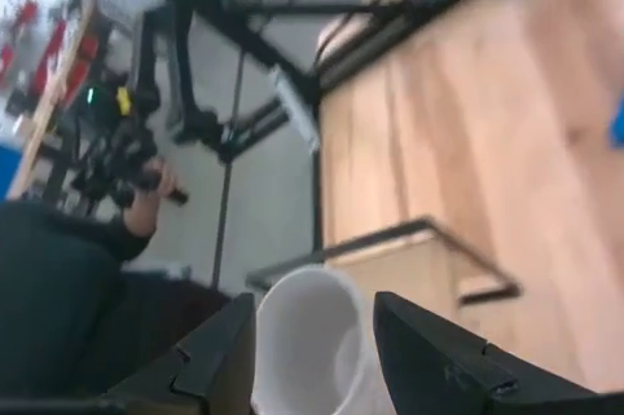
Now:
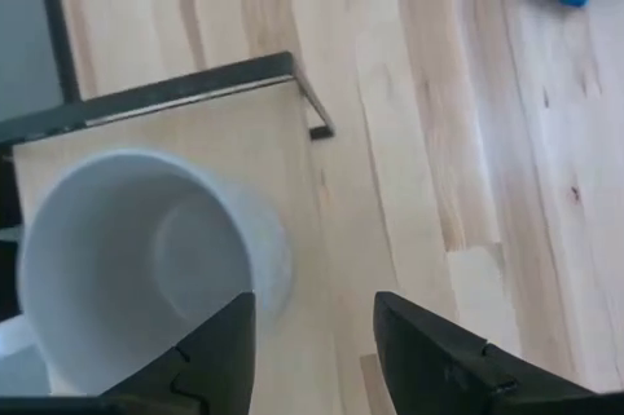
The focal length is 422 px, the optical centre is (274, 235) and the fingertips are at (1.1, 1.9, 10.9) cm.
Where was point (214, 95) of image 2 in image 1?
[389, 248]
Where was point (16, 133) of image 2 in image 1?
[274, 274]
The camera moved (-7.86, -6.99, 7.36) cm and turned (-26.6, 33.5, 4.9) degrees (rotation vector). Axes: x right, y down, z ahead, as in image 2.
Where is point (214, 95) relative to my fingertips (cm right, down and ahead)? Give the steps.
Match in image 1: (389, 248)
Lens distortion: small
Without the rotation = (389, 248) rotated by (26.6, -33.5, -4.9) degrees = (120, 32)
Disparity in x = 120 - 214 = -94 px
Pixels from centre = 120 - 274 = -154 px
Depth = (focal length · move right - pixels from centre · move ahead) / disparity = (422 · (-7.86) - (-154) · 7.36) / (-94) = (-3316.92 - (-1133.44)) / (-94) = -2183.48 / (-94) = 23.2 cm
Right of the camera = (x - centre x) · depth / focal length = (214 - 274) · 23.2 / 422 = -3.3 cm
Down from the camera = (y - centre y) · depth / focal length = (95 - 235) · 23.2 / 422 = -7.7 cm
From the fingertips = (right, down, depth) - fingertips = (-3.3, -7.7, 23.2) - (1.1, 1.9, 10.9) = (-4.4, -9.6, 12.3) cm
Between the fingers? no
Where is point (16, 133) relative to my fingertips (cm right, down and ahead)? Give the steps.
Match in image 1: (274, 274)
Lens distortion: small
Without the rotation = (274, 274) rotated by (26.6, -33.5, -4.9) degrees = (-28, 63)
Disparity in y = 63 - 133 = -70 px
Pixels from centre = 63 - 235 = -172 px
Depth = (focal length · move down - pixels from centre · move ahead) / disparity = (422 · (-6.99) - (-172) · 7.36) / (-70) = (-2949.78 - (-1265.92)) / (-70) = -1683.86 / (-70) = 24.1 cm
Right of the camera = (x - centre x) · depth / focal length = (16 - 274) · 24.1 / 422 = -14.7 cm
Down from the camera = (y - centre y) · depth / focal length = (133 - 235) · 24.1 / 422 = -5.8 cm
From the fingertips = (right, down, depth) - fingertips = (-14.7, -5.8, 24.1) - (1.1, 1.9, 10.9) = (-15.8, -7.7, 13.2) cm
Between the fingers? no
